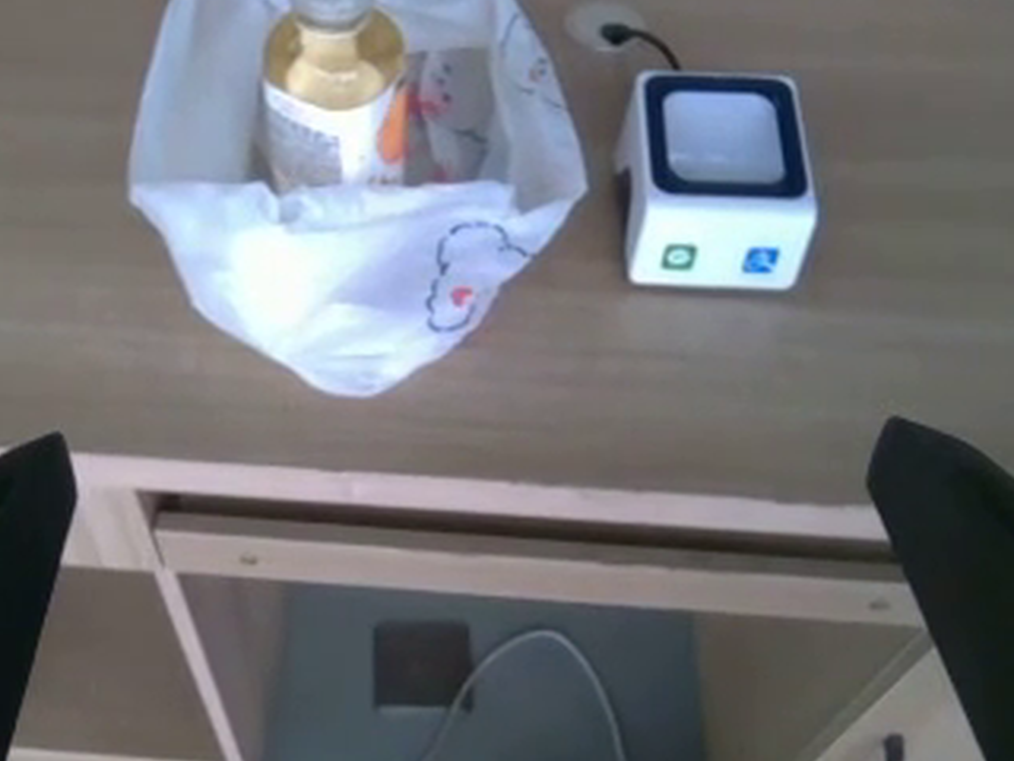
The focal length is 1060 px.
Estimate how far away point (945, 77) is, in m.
0.72
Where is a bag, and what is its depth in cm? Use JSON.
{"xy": [346, 277], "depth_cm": 50.3}
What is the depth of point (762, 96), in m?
0.60
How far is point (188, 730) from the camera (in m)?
1.10
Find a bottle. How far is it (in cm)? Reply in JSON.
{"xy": [331, 45], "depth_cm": 48.7}
